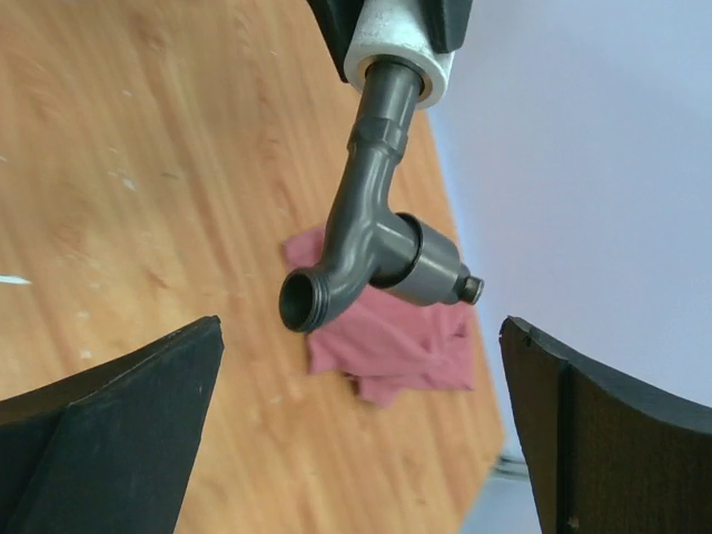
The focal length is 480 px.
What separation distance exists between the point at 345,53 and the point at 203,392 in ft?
0.414

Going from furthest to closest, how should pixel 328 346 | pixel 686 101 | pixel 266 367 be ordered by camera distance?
pixel 686 101, pixel 328 346, pixel 266 367

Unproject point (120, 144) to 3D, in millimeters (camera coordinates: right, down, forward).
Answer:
(-173, -91, 360)

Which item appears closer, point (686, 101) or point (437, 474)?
point (686, 101)

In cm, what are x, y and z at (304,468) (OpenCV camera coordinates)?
(-5.0, 19.7, 47.0)

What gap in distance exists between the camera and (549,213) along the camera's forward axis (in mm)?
688

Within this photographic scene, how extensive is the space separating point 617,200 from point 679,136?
0.345 feet

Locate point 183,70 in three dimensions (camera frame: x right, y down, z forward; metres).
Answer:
(-0.145, -0.165, 0.406)

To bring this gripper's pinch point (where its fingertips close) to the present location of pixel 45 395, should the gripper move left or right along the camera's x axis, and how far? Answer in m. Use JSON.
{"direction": "left", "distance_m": 0.057}

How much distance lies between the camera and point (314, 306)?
5.52 inches

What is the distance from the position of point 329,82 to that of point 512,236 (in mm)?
366

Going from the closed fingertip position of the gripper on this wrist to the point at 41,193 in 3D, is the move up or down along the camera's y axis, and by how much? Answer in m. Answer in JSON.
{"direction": "up", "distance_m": 0.067}

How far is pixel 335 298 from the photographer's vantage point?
0.142m

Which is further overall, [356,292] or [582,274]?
[582,274]

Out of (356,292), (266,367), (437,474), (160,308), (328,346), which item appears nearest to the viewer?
(356,292)

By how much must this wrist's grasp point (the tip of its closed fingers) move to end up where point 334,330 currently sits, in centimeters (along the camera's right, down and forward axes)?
(-2.2, 4.4, 32.0)

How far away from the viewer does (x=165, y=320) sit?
1.230 feet

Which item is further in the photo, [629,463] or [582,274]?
[582,274]

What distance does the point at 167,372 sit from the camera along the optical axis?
0.370 feet

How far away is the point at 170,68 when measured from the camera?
1.305 ft

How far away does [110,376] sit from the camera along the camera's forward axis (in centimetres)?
9.7

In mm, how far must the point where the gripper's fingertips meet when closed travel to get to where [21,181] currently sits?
275

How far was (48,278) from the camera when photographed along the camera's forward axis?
1.036 ft

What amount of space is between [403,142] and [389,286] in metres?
0.049

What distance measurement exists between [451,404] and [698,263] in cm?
38.6

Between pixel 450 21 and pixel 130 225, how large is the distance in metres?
0.291

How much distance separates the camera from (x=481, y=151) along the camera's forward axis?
718 millimetres
